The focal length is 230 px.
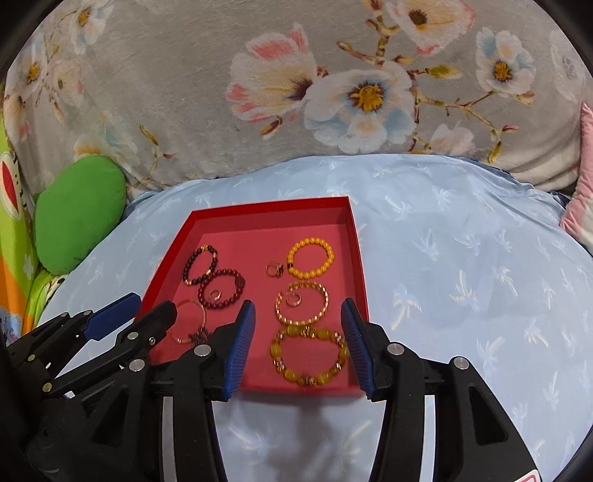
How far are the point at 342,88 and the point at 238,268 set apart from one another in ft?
1.153

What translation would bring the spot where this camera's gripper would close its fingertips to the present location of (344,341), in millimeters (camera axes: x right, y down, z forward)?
(43, 51, 74)

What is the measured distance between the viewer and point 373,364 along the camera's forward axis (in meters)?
0.071

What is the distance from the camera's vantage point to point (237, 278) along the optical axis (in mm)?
279

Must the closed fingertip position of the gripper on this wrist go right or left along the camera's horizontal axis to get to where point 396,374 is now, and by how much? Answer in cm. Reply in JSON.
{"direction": "right", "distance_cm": 3.2}

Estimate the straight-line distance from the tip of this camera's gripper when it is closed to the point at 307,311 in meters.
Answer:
0.114

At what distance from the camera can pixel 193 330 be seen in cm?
23.7

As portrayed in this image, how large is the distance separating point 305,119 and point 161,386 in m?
0.454

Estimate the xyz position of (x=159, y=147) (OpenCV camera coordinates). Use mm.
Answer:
(-324, -240, 430)

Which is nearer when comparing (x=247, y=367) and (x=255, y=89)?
(x=247, y=367)

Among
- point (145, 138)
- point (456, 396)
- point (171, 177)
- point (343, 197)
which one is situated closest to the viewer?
point (456, 396)

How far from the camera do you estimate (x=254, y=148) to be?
17.86 inches

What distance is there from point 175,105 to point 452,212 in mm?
546

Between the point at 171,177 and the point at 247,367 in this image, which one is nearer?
the point at 247,367

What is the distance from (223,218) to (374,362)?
1.027ft

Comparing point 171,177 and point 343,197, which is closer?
point 343,197

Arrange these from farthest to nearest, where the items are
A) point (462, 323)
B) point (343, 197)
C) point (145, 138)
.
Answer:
point (145, 138)
point (343, 197)
point (462, 323)

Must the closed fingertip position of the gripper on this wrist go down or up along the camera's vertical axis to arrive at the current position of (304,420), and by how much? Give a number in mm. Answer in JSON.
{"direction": "down", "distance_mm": 112}

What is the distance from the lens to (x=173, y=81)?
0.302 metres

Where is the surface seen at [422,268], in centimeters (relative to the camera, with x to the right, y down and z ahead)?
(15.4, 2.4, 25.5)

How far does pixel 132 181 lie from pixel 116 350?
25.23 inches

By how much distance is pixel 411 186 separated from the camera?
33.5 centimetres

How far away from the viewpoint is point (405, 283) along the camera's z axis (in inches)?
9.66

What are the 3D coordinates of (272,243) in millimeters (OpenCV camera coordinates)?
(-36, -8, 321)

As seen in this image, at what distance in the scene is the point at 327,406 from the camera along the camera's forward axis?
0.544ft

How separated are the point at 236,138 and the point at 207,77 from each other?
0.151 metres

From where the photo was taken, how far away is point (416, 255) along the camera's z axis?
270 mm
